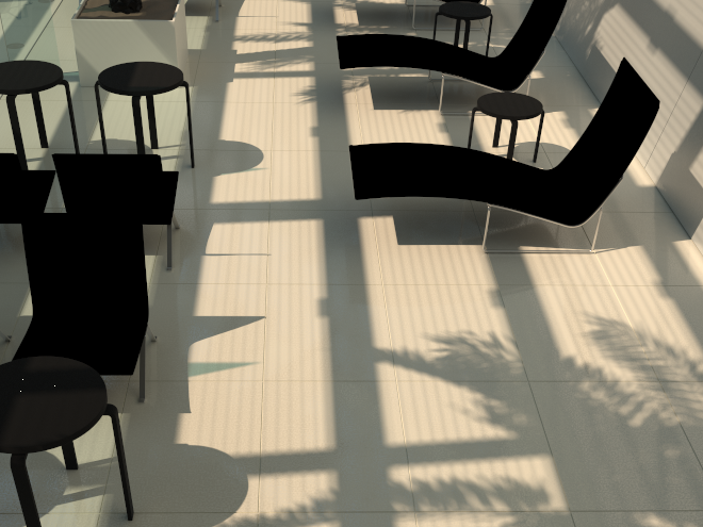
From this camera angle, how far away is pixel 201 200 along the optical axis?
771cm

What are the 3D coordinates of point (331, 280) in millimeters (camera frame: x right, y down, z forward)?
(-141, 125, 6712)

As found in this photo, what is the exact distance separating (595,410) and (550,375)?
1.32ft

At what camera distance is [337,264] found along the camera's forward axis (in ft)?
22.7

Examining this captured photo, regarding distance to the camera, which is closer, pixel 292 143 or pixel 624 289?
pixel 624 289

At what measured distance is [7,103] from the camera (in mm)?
7505

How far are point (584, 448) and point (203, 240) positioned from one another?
3341 mm

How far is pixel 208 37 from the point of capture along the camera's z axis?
11211mm

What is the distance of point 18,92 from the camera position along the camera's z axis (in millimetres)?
7513

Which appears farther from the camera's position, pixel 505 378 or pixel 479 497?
pixel 505 378

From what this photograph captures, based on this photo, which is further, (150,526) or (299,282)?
(299,282)

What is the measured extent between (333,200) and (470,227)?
114 centimetres

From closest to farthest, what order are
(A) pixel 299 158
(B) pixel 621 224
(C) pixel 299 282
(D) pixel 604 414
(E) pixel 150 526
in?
(E) pixel 150 526
(D) pixel 604 414
(C) pixel 299 282
(B) pixel 621 224
(A) pixel 299 158

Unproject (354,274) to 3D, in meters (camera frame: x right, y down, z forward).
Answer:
(0.02, 0.08, 6.80)

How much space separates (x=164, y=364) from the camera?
577 cm

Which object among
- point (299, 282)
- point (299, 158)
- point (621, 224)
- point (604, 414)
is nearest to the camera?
point (604, 414)

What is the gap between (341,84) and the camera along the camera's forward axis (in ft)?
33.0

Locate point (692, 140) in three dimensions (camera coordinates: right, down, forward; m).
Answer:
(2.72, -0.95, 7.81)

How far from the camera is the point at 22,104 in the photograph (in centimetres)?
932

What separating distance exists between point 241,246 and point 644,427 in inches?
127

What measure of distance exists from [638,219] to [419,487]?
3719 mm

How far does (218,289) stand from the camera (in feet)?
21.5

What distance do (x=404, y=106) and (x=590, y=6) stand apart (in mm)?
2618
